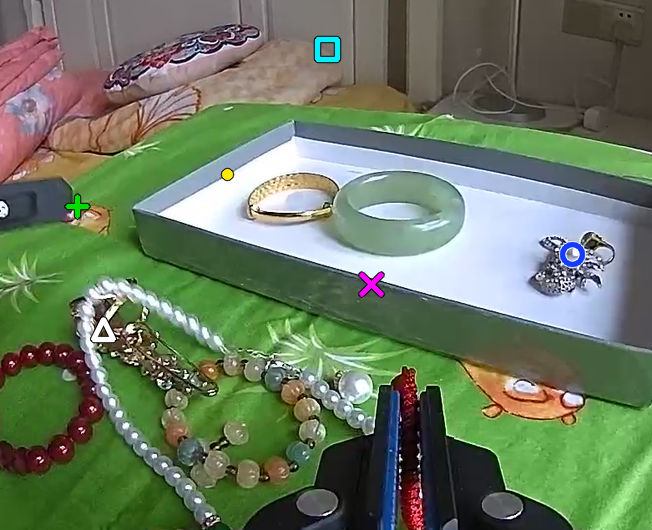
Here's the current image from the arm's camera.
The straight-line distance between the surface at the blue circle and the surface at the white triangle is 240 millimeters.
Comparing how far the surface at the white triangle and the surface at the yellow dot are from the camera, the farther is the surface at the yellow dot.
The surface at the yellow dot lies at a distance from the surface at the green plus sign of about 137 millimeters.
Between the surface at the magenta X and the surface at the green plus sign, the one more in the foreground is the surface at the magenta X.
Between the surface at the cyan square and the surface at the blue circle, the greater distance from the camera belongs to the surface at the cyan square.
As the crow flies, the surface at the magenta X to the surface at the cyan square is 1081 millimeters.
